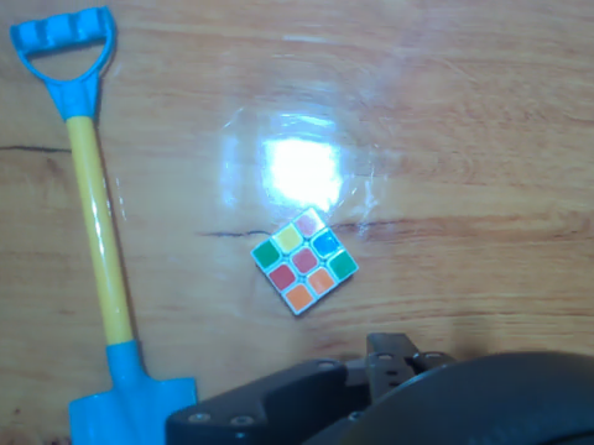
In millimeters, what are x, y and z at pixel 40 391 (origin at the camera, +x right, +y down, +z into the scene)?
(-201, 132, 439)

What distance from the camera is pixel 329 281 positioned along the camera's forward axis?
0.386 meters

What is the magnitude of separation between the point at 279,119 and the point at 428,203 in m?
0.137

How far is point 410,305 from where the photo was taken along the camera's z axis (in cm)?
44.0

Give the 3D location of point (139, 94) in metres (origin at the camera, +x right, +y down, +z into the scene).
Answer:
(-0.126, -0.102, 0.449)

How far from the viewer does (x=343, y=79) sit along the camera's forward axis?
0.449 metres

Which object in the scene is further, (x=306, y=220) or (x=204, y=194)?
(x=204, y=194)

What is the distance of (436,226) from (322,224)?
10.8cm

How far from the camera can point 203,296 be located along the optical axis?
44.2 cm

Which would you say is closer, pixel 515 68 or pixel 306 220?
pixel 306 220

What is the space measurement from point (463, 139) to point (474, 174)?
30 millimetres

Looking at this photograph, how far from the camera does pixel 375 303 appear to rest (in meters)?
0.440

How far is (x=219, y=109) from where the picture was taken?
1.471 ft

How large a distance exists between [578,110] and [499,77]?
0.222ft

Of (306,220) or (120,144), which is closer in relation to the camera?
(306,220)

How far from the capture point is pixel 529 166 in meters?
0.444

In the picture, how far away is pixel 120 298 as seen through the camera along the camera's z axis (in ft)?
1.382

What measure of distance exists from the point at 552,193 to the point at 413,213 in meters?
0.110

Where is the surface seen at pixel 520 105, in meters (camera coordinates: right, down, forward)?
(0.177, -0.093, 0.446)

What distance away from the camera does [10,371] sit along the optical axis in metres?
0.440

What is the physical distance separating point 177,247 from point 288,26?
0.199 meters
